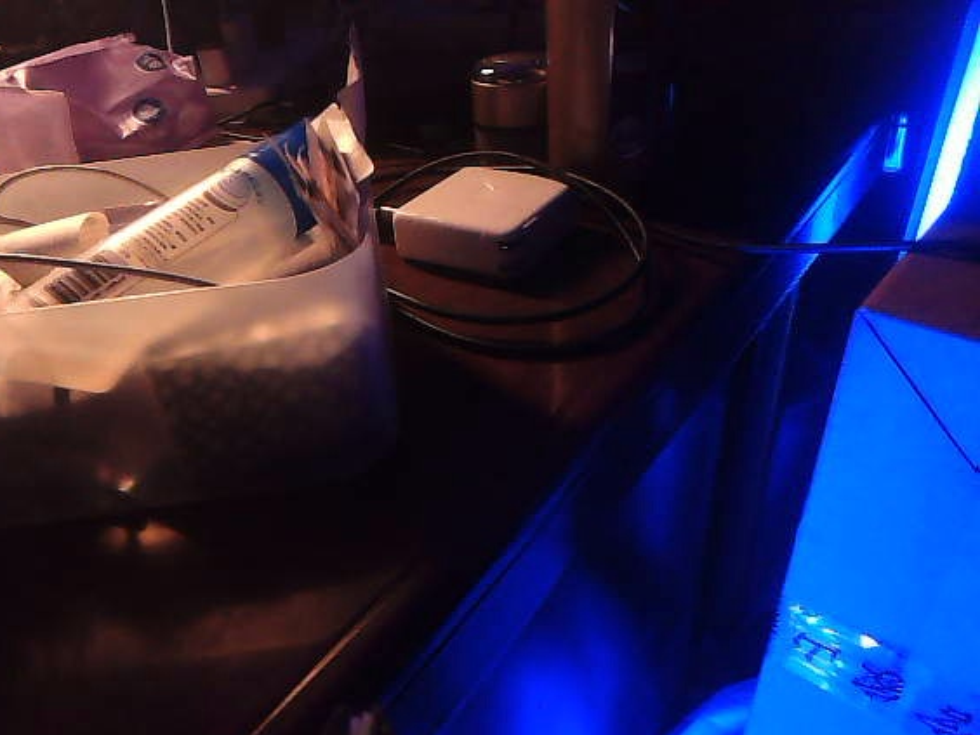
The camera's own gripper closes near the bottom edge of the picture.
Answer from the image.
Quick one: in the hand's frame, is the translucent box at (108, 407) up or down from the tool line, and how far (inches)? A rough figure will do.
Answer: Shift 2in down.
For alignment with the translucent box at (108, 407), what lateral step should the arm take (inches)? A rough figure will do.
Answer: Estimate: 4in left.
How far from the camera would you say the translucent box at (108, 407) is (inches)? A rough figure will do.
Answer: Approximately 11in.
